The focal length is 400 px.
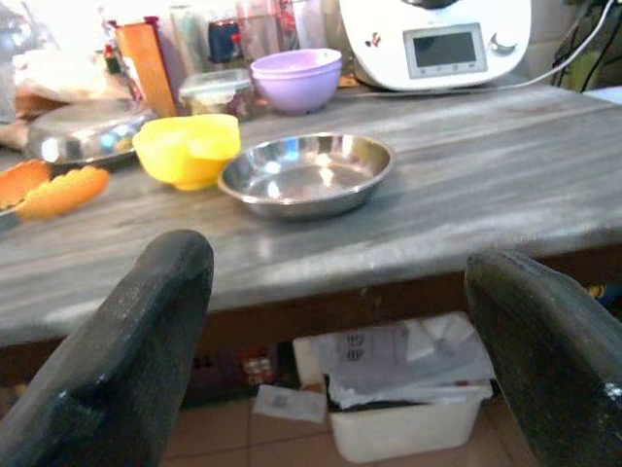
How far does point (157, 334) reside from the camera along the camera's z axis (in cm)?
6.6

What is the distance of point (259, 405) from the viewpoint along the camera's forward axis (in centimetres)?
97.7

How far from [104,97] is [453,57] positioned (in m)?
0.529

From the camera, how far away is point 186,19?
74.1cm

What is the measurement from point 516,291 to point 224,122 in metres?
0.378

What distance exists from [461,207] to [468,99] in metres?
0.341

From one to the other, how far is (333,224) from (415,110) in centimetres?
32.7

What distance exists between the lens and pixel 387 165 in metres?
0.349

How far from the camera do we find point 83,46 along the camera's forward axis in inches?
30.12

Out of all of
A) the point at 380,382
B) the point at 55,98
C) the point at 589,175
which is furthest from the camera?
the point at 380,382

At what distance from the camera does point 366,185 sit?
0.319 m

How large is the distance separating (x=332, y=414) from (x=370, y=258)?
21.97 inches

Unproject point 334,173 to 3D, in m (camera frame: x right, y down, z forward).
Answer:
(0.025, -0.057, 0.391)

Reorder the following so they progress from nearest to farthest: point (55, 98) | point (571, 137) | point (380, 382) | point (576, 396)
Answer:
point (576, 396) → point (571, 137) → point (55, 98) → point (380, 382)

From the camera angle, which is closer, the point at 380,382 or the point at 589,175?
the point at 589,175

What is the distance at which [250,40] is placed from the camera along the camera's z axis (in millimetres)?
658

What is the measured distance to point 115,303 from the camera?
6.6 centimetres

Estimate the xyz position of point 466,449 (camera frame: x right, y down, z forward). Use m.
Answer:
(0.344, 0.479, 0.843)

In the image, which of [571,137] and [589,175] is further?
[571,137]

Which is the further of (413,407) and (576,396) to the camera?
(413,407)

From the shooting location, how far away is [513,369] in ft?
0.263

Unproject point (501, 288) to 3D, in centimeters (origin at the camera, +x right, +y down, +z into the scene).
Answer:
(4.1, 1.3, 8.4)

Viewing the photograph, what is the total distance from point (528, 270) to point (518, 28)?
677 millimetres
